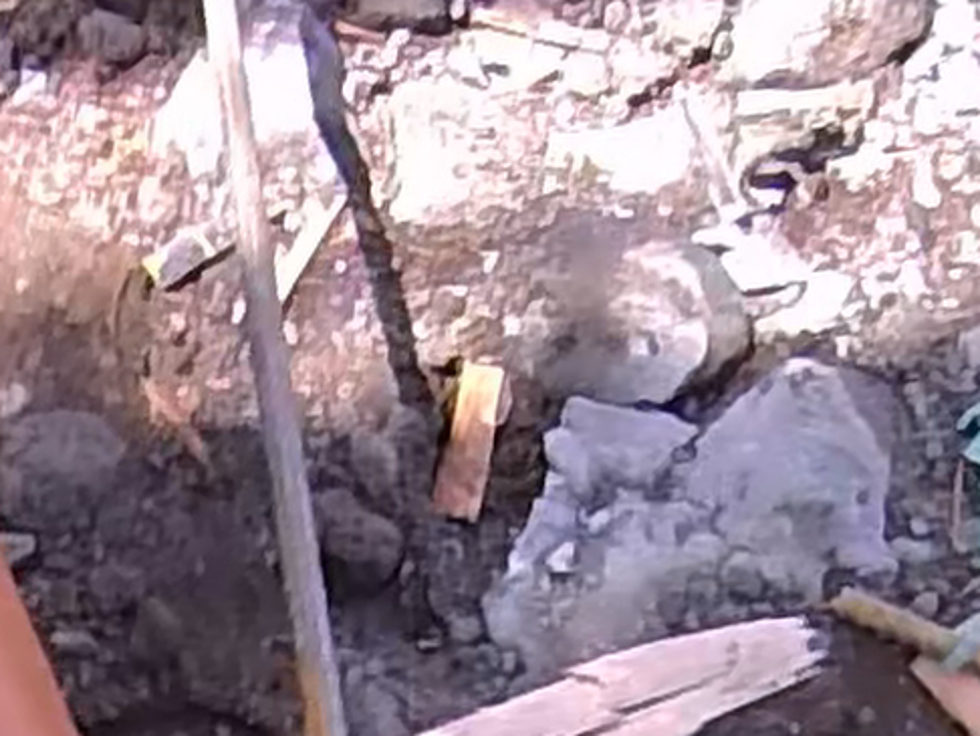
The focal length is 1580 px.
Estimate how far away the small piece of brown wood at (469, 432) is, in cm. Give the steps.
Edge pixels: (485, 361), (453, 520)
Real size ≈ 5.6 cm
Size in the image = √((485 − 453)² + (520 − 361)²) = 162 px
Depth = focal length × real size / size in the image = 1580 × 5.6 / 162 = 54.6 cm
